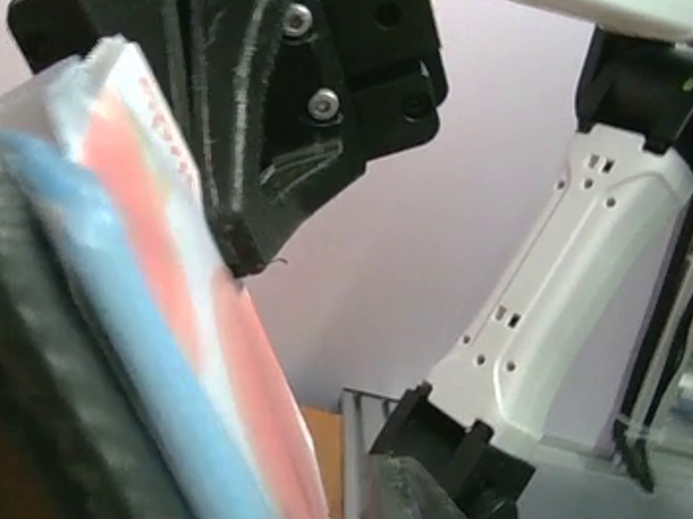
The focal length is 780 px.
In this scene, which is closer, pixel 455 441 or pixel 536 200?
pixel 455 441

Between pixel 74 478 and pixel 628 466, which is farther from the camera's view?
pixel 628 466

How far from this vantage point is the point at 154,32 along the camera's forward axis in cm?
14.7

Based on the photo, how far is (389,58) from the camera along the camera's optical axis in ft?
0.636

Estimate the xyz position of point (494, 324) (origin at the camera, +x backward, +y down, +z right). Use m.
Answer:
(-0.460, 0.037, 0.085)

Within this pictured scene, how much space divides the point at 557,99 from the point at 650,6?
1.144ft

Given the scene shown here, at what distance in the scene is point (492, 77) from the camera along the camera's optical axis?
2.345ft

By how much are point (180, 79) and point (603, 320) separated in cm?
70.9

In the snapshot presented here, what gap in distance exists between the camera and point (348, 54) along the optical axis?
0.627 ft

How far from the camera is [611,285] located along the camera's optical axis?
1.487 feet

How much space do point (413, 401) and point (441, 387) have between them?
0.068 ft

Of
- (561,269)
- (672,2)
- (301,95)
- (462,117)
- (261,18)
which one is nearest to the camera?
(261,18)

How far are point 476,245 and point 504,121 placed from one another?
122mm

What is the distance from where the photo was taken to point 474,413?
0.448 m

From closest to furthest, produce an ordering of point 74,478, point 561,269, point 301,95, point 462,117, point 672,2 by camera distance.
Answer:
point 74,478 < point 301,95 < point 672,2 < point 561,269 < point 462,117

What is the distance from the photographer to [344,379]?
80.5 cm

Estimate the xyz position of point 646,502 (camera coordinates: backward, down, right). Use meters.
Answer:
(-0.752, 0.225, 0.277)

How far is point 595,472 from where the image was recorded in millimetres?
779

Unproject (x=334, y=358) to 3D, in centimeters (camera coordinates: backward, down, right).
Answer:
(-79.6, 10.0, -1.3)

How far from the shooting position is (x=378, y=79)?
7.59 inches

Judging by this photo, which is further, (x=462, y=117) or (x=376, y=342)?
(x=376, y=342)

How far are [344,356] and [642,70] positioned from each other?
17.51 inches

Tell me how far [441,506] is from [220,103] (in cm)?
8.1
